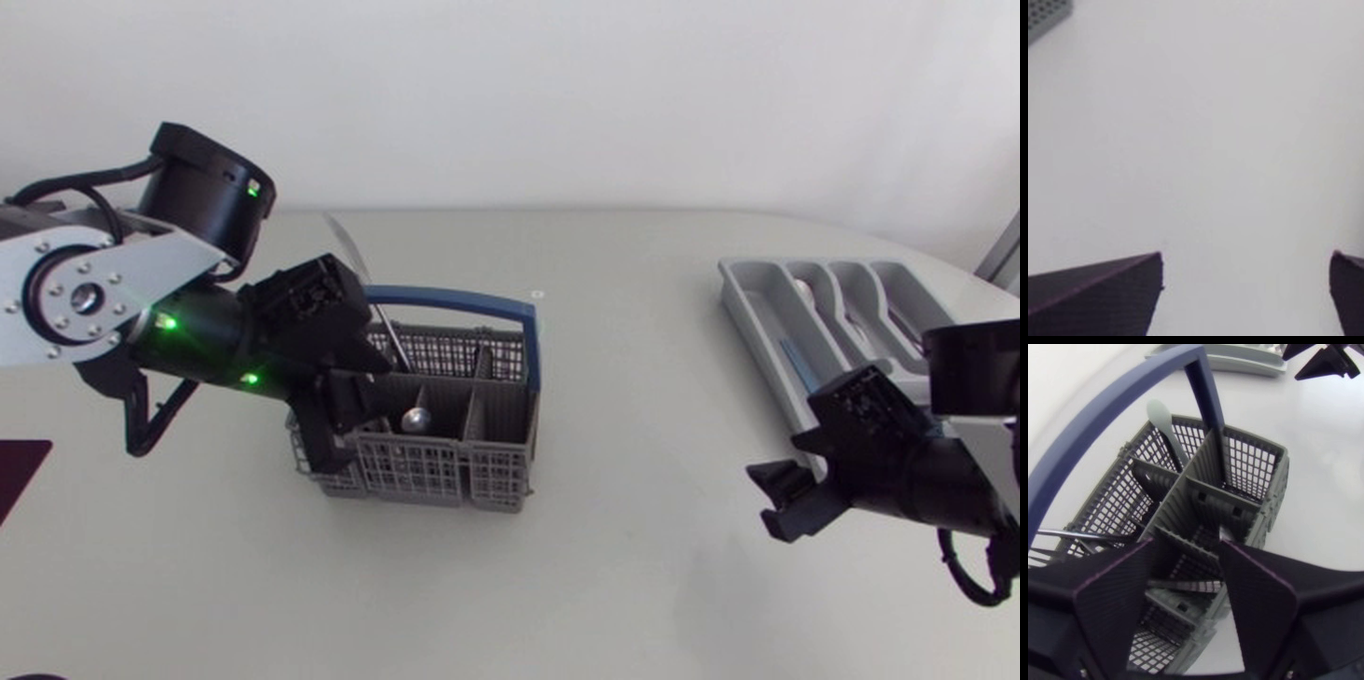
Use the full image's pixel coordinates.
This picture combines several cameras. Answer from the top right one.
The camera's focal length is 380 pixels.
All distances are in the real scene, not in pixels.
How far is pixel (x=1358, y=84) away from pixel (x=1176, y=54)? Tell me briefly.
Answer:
Around 0.141 m, point to point.
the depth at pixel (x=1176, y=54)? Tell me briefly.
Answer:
Approximately 0.268 m.
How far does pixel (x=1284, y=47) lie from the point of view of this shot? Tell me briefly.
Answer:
Close to 0.284 m.
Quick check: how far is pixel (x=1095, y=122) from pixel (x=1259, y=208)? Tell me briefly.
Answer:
approx 0.114 m
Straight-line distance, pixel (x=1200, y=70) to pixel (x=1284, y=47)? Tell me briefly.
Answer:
Straight line: 0.076 m.
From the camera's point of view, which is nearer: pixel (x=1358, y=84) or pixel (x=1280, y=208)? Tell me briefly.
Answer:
Pixel (x=1280, y=208), by the look of it.
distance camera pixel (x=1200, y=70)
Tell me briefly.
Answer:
Depth: 0.261 m.
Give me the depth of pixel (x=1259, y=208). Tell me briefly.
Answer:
Looks like 0.212 m.
